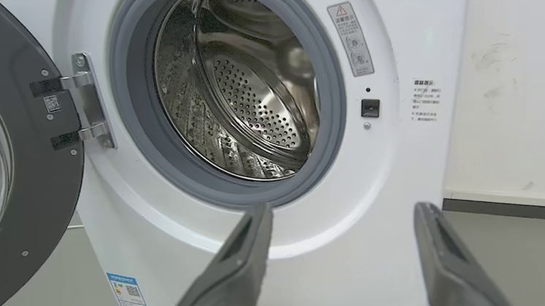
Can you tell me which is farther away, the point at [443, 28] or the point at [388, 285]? point at [388, 285]
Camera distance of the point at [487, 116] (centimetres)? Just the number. 91.5
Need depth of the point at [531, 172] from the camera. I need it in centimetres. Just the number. 91.7
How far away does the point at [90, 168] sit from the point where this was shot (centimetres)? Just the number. 64.9
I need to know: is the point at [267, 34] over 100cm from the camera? No
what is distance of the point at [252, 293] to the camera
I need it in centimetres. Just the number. 9.0
